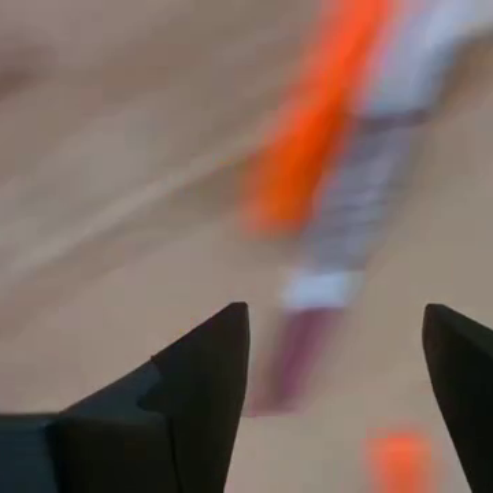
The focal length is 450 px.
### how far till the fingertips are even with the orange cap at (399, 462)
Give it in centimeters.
Approximately 4.6 cm.

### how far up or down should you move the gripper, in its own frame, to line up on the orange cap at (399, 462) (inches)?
It's 3.6 in down.

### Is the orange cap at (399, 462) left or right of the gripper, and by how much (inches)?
1.2 in right or so.

